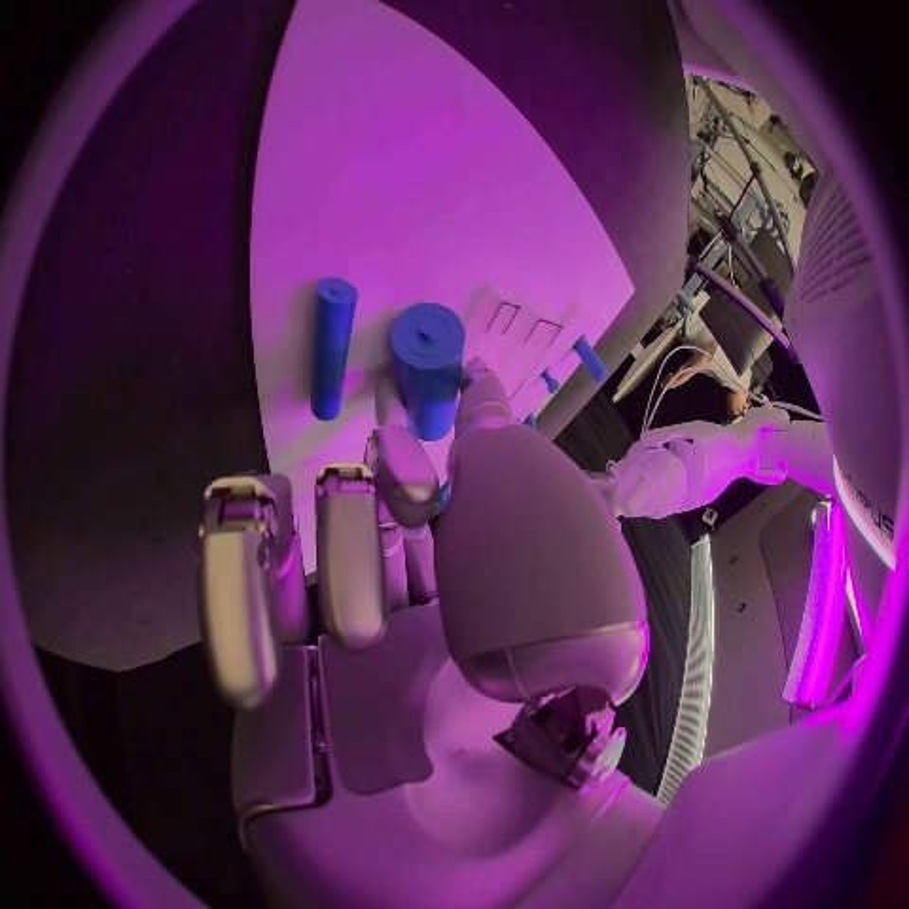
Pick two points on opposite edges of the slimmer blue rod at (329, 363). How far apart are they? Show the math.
Real size: about 4.8 cm
Edges: (324, 419), (338, 278)
Size in pixels = sqrt((338 - 324)^2 + (419 - 278)^2) = 142 px
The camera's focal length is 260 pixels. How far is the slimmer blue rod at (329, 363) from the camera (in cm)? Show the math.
Distance = focal length * real size / size in pixels = 260 * 4.8 / 142 = 8.8 cm
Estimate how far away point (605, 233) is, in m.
0.144
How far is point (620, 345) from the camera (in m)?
0.431
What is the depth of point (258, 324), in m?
0.071
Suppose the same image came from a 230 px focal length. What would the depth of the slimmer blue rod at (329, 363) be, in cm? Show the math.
Distance = focal length * real size / size in pixels = 230 * 4.8 / 142 = 7.8 cm
